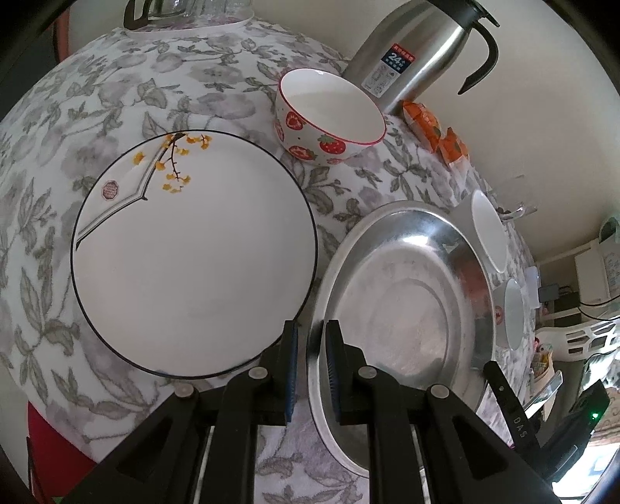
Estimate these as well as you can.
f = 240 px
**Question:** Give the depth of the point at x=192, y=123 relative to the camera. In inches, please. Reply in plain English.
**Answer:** The scene depth at the point at x=192, y=123 is 7.2 inches.

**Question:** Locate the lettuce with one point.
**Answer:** I can't find the lettuce in this picture.

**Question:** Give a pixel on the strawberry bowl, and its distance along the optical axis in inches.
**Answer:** x=329, y=113, 9.5 inches

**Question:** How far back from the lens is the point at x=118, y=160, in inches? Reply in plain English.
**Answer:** Along the camera's viewing axis, the point at x=118, y=160 is 4.9 inches out.

